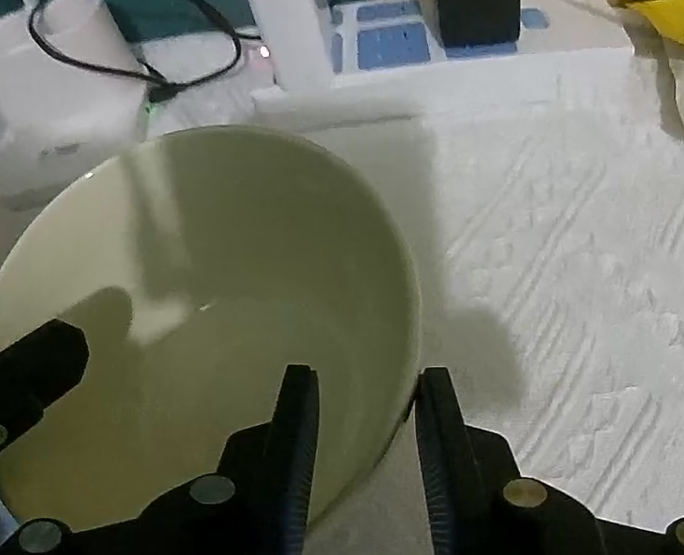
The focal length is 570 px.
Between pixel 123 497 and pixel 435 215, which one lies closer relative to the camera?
pixel 123 497

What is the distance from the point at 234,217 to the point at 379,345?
2.31 inches

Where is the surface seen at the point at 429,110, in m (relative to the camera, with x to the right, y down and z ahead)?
(0.041, -0.078, 0.257)

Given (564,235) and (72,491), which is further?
(564,235)

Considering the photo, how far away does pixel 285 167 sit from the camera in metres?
0.15

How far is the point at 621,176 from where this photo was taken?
0.22 m

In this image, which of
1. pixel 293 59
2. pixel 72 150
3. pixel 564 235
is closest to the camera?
pixel 564 235

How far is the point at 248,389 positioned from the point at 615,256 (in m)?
0.14

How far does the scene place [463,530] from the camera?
7.6 centimetres

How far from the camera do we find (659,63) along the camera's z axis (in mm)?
249

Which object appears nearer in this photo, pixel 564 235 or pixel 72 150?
pixel 564 235

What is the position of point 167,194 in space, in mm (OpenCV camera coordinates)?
(-52, -24, 164)

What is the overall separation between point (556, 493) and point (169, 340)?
137 mm

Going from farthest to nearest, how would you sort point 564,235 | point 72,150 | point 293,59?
point 72,150, point 293,59, point 564,235

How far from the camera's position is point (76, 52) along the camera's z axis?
25.5 cm

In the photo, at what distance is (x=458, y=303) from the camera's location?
0.21 meters

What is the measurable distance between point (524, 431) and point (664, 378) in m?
0.05

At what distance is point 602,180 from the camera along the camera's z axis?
0.22 metres

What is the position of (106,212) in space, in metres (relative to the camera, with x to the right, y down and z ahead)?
(-0.070, -0.018, 0.161)

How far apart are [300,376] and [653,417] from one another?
129 mm

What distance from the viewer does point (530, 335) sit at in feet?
0.64

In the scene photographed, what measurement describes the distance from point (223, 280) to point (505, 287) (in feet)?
0.33

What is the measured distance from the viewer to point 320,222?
0.511 ft
